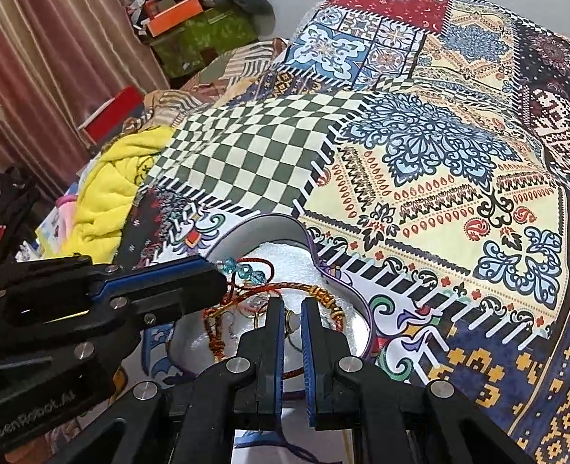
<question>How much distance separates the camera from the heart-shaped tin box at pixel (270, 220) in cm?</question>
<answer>Around 16.5 cm</answer>
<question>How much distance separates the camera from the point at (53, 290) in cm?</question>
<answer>Around 10.0 cm</answer>
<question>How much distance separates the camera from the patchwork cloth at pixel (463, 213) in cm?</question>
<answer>Around 14.1 cm</answer>
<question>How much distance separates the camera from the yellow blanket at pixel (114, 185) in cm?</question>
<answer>Around 41.8 cm</answer>
